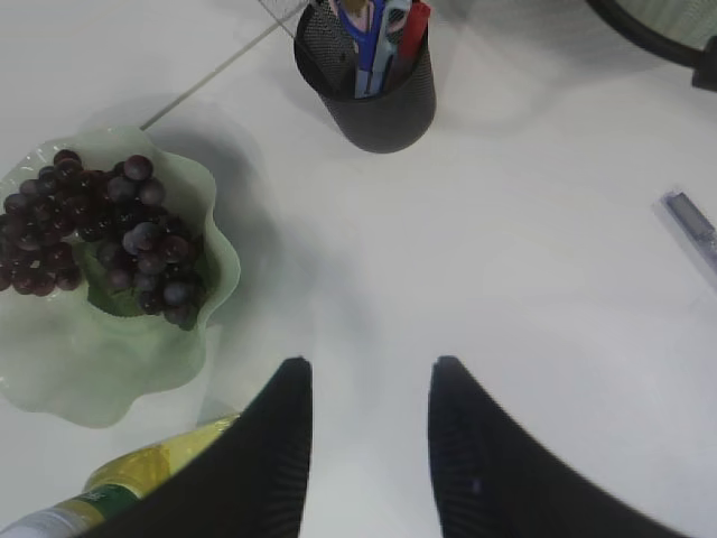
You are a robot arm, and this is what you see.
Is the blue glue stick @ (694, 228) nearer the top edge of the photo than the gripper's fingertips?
Yes.
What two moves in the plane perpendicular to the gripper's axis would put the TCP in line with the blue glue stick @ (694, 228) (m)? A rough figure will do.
Move the gripper 0.22m to the right and 0.05m down.
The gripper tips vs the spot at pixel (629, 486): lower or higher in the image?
In the image, the gripper tips appear higher than the spot at pixel (629, 486).
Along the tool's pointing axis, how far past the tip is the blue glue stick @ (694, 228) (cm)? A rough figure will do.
The blue glue stick @ (694, 228): 25cm.
